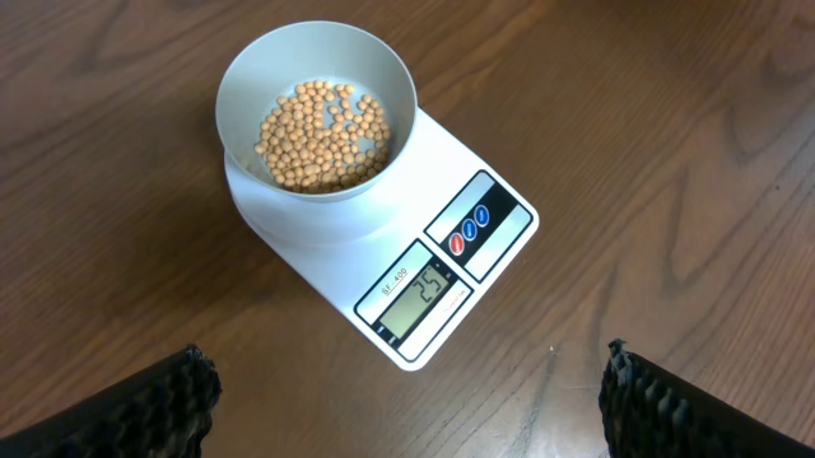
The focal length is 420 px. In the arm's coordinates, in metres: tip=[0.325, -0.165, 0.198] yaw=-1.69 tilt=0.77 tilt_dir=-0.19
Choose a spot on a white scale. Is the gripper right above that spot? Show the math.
White scale: at (403, 249)
Spot straight below the gripper: (388, 365)
Error right in the picture ≈ 0.008 m
Error up in the picture ≈ 0.077 m
Picture right, in the arm's axes = (cos(yaw), sin(yaw)) = (cos(-1.69), sin(-1.69)) = (-0.119, -0.993)
Picture up, in the arm's axes = (-sin(yaw), cos(yaw)) = (0.993, -0.119)
Move = error right × picture right + error up × picture up = 0.008 × (-0.119, -0.993) + 0.077 × (0.993, -0.119) = (0.076, -0.017) m
Goal = tip + move = (0.325, -0.165) + (0.076, -0.017) = (0.401, -0.182) m
Length of the move = √(0.076² + (-0.017)²) = 0.078 m
Lined up (within 0.02 m)? 0.078 ≥ 0.02, so no
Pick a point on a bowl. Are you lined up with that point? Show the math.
Bowl: at (318, 50)
Spot straight below the gripper: (388, 365)
Error right in the picture ≈ -0.052 m
Error up in the picture ≈ 0.197 m
Picture right, in the arm's axes = (cos(yaw), sin(yaw)) = (cos(-1.69), sin(-1.69)) = (-0.119, -0.993)
Picture up, in the arm's axes = (-sin(yaw), cos(yaw)) = (0.993, -0.119)
Move = error right × picture right + error up × picture up = -0.052 × (-0.119, -0.993) + 0.197 × (0.993, -0.119) = (0.202, 0.028) m
Goal = tip + move = (0.325, -0.165) + (0.202, 0.028) = (0.527, -0.137) m
Length of the move = √(0.202² + 0.028²) = 0.204 m
Lined up (within 0.02 m)? 0.204 ≥ 0.02, so no
